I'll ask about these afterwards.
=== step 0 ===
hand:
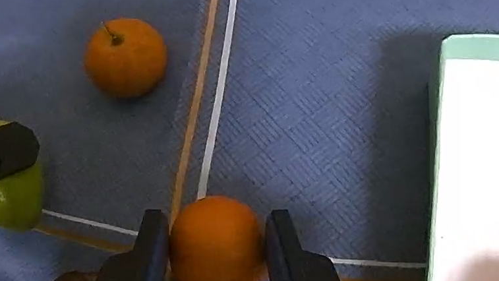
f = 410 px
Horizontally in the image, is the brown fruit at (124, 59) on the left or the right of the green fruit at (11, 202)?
Right
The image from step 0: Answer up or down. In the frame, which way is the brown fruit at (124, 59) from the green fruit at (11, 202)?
Up
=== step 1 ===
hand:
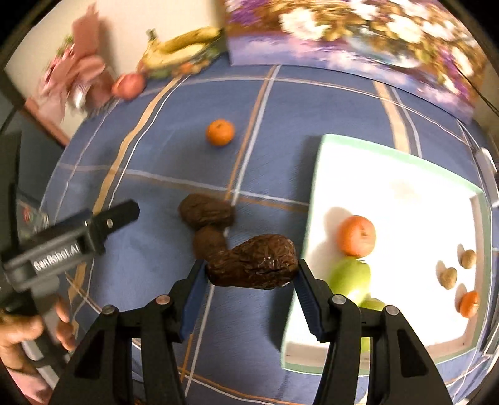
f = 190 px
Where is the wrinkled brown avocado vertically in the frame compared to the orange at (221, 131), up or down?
Down
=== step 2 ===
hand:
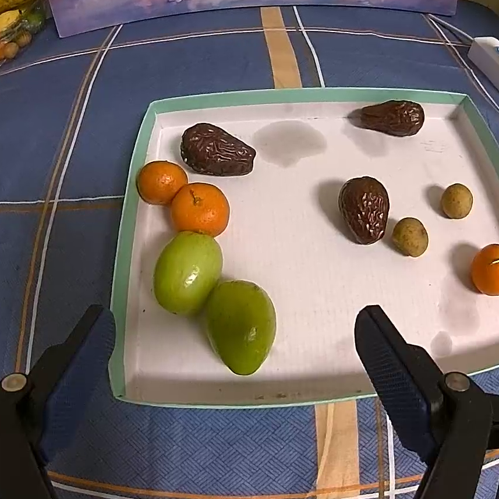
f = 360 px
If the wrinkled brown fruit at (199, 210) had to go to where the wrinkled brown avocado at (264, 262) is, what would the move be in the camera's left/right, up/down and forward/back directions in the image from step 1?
2.1 inches to the right, 1.1 inches down, 3.1 inches back
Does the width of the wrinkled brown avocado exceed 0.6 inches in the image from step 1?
Yes
